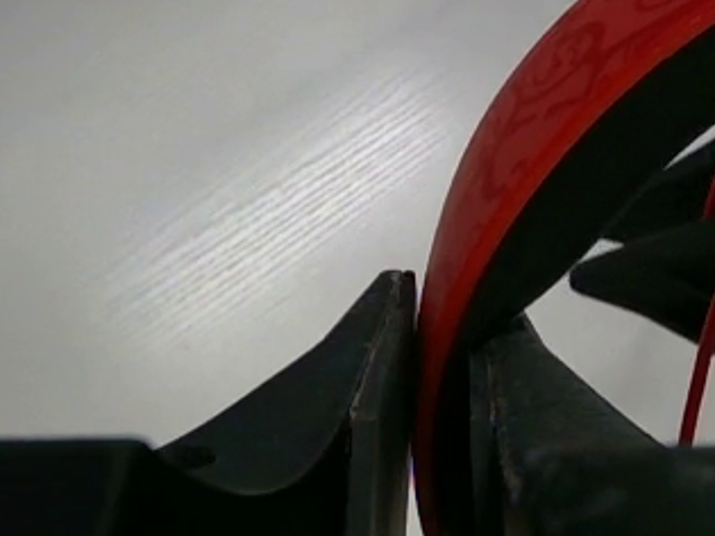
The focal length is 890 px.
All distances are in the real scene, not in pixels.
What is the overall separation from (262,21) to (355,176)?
0.378ft

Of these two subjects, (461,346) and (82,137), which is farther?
(82,137)

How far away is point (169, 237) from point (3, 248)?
0.274 ft

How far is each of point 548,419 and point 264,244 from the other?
0.441 metres

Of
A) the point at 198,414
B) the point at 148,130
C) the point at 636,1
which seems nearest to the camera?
the point at 636,1

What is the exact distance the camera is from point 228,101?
53.8 centimetres

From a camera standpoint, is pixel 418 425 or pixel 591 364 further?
pixel 591 364

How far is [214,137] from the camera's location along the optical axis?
1.741 feet

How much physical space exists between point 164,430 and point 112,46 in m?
0.224

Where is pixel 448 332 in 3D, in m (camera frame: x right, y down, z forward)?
(0.011, 0.008, 0.108)

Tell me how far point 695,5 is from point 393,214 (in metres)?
0.448

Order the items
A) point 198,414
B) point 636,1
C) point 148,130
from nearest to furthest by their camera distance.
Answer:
point 636,1, point 198,414, point 148,130

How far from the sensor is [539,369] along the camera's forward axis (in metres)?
0.099

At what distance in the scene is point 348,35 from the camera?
562mm

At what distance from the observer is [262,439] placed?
8.2cm

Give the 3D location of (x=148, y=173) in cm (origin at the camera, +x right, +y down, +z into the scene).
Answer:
(-11.7, -5.4, 51.9)

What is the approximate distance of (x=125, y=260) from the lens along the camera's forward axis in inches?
19.87

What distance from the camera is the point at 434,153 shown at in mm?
551

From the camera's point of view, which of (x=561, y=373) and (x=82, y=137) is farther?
(x=82, y=137)

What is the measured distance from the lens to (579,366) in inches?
20.84

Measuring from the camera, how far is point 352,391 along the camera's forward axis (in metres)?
0.095

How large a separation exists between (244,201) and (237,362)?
3.64 inches

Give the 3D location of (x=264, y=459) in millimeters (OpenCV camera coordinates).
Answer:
(-7, 15, 75)
